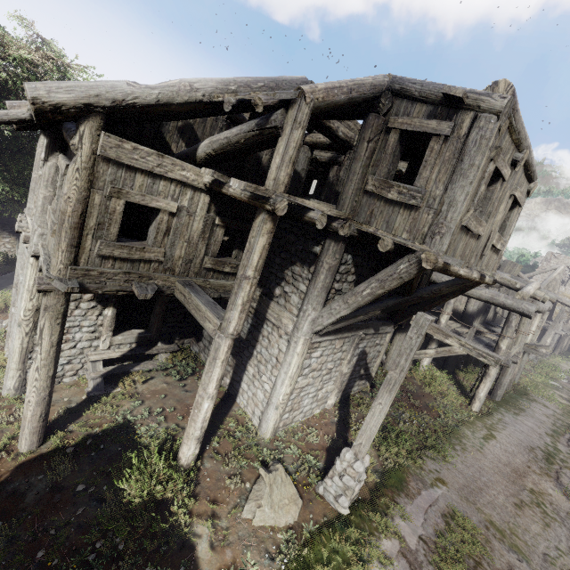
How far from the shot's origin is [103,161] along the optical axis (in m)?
5.36

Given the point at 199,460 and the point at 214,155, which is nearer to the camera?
the point at 214,155

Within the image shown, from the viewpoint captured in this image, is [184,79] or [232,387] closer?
[184,79]

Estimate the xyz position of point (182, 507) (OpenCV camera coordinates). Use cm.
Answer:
(-205, 442, 567)

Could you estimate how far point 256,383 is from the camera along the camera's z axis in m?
8.28

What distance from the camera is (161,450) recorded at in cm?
682

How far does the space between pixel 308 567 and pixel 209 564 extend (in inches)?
70.7

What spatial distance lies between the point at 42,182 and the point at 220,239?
4182 mm

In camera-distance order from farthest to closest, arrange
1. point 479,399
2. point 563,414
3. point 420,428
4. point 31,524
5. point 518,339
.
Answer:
point 563,414 → point 518,339 → point 479,399 → point 420,428 → point 31,524

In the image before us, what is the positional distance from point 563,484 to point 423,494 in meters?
5.56

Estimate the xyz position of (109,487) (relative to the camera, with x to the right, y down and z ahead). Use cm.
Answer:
(-362, 417, 587)

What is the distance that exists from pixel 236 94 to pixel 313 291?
4.38 metres

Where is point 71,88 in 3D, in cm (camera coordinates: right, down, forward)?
(-349, -321, 466)

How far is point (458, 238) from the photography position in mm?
5652

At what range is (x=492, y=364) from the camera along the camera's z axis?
490 cm

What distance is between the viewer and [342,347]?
28.8 ft

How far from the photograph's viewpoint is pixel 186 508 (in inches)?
224

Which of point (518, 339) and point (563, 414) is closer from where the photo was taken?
point (518, 339)

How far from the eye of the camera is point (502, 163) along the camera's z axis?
557 centimetres

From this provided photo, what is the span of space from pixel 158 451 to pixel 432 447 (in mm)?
8060

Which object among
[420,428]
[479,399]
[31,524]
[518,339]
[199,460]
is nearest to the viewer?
[31,524]

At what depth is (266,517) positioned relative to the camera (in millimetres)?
5797

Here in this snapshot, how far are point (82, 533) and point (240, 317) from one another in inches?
188
